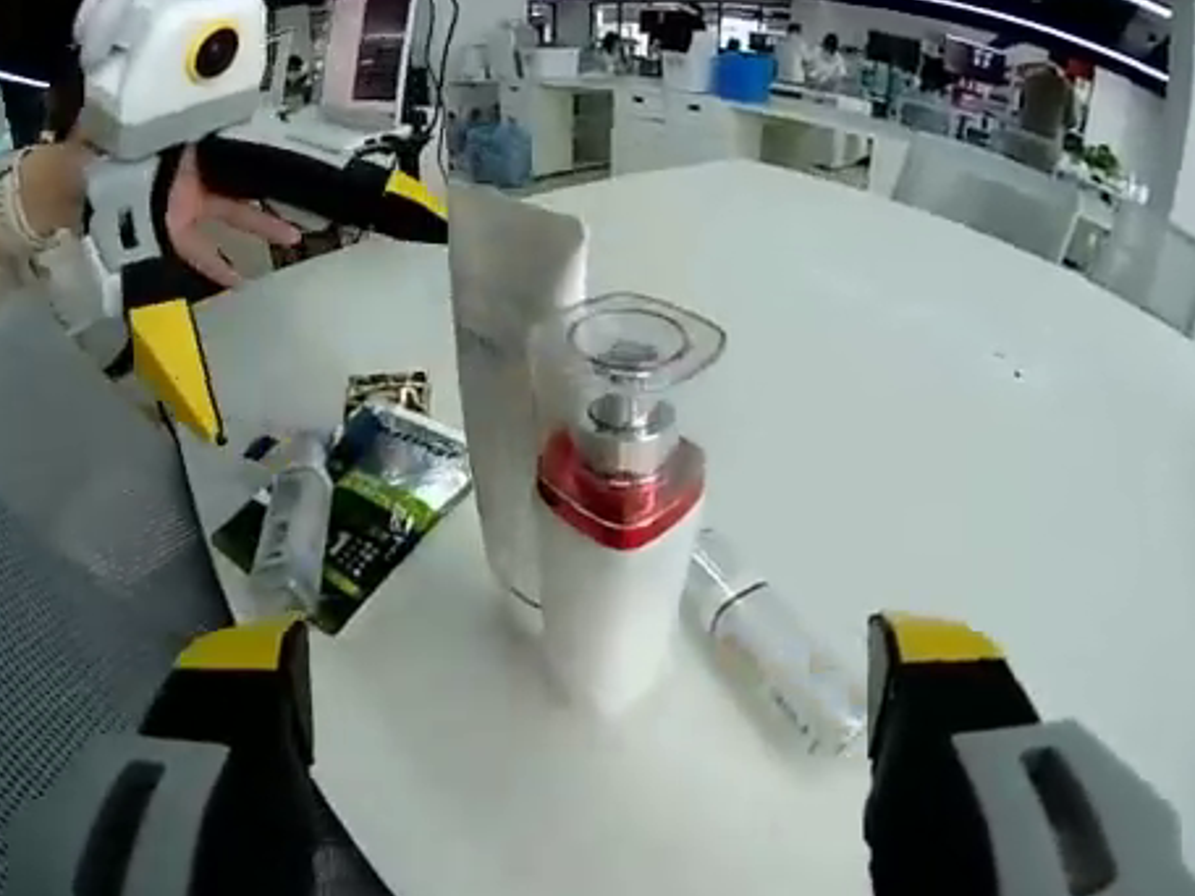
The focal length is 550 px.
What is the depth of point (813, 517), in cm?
28.8
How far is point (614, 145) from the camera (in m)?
3.073
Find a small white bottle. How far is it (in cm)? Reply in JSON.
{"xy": [622, 478], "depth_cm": 13.1}
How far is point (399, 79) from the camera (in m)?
0.607
